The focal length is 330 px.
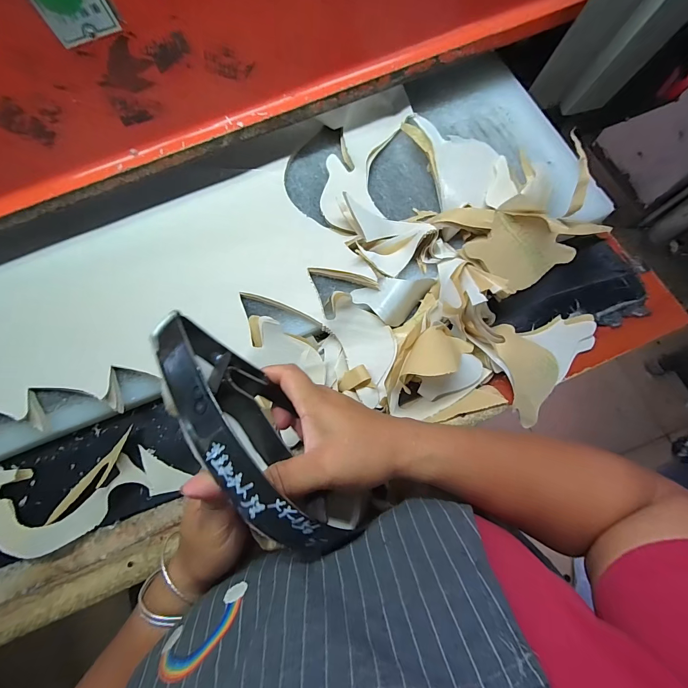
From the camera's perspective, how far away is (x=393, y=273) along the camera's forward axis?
0.460 m

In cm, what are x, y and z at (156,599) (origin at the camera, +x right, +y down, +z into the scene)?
(-14.4, 19.6, 25.1)

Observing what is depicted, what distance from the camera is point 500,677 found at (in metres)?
0.144

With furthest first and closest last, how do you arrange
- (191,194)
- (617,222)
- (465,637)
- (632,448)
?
(617,222) > (632,448) > (191,194) > (465,637)

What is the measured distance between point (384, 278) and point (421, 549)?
0.338m

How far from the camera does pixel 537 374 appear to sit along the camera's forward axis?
44.7cm

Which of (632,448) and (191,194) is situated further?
(632,448)

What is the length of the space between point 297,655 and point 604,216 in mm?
646

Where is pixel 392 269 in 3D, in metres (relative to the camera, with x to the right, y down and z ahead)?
(0.069, -0.105, 0.463)

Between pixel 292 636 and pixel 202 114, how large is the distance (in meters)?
0.566

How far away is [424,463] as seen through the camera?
0.776 ft

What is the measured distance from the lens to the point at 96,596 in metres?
0.372

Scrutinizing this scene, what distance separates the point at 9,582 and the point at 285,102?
2.379 feet

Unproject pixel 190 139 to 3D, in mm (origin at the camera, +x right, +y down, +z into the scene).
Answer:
(-214, -285, 457)

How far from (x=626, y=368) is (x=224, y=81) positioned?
6.014ft

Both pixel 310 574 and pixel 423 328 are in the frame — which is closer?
pixel 310 574

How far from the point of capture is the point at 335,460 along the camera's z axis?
0.218 metres

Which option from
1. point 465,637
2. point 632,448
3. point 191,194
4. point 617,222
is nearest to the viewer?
point 465,637

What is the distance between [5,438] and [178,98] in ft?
1.704

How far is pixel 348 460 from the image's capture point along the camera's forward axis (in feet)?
0.723

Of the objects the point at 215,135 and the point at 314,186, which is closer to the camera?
the point at 215,135

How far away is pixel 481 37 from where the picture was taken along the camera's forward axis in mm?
479

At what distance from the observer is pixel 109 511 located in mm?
427
